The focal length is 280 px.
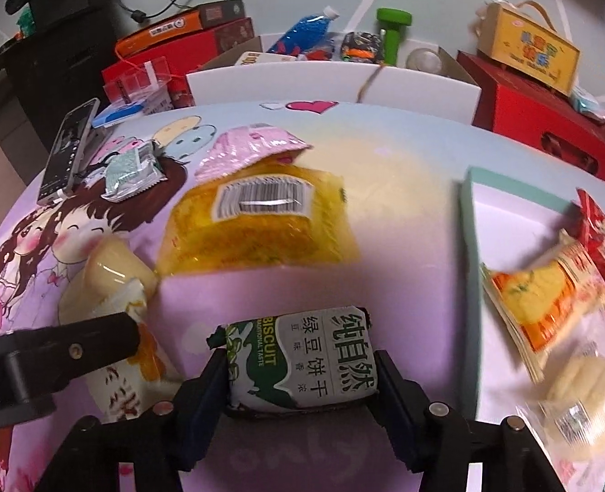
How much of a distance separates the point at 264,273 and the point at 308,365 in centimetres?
6.8

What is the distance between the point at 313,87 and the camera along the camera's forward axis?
1.058 ft

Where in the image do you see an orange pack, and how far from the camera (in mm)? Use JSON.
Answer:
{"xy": [533, 296], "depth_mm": 101}

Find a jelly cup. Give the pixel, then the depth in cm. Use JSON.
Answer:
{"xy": [110, 273], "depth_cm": 13.2}

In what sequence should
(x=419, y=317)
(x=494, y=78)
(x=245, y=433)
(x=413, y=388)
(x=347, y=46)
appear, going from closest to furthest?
(x=413, y=388)
(x=245, y=433)
(x=419, y=317)
(x=494, y=78)
(x=347, y=46)

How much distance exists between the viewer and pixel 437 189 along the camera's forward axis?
193mm

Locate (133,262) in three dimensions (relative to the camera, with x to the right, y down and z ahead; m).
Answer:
(-0.099, 0.007, 0.142)

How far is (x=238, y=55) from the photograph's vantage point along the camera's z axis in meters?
0.46

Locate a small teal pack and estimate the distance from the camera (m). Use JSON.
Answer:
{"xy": [131, 173], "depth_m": 0.204}

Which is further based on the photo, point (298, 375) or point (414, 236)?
point (414, 236)

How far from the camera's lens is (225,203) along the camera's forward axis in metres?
0.13

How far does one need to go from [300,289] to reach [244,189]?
0.196 ft

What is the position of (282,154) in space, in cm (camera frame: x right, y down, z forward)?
(-1.1, -5.1, 15.0)

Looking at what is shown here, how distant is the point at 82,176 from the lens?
265 mm

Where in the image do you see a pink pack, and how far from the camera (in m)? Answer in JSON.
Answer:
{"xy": [252, 148], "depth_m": 0.149}

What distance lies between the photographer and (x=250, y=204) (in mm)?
130

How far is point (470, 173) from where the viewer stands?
0.530 ft

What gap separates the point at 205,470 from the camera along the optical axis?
0.09 m

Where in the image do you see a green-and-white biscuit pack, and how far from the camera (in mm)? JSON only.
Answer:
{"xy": [302, 360], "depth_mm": 101}

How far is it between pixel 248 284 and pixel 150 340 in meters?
0.06

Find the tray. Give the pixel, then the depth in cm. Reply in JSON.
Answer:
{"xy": [472, 214], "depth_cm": 14.4}

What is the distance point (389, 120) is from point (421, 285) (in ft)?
0.65

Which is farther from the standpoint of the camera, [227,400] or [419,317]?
[419,317]
